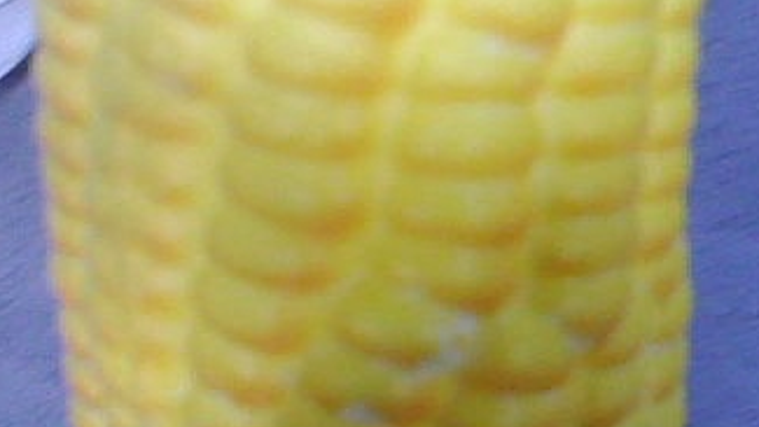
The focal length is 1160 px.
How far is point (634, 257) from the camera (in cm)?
8.3
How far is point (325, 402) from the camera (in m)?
0.08
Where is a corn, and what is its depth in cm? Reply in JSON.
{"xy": [372, 1], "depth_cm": 7.4}
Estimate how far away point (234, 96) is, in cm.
7.7
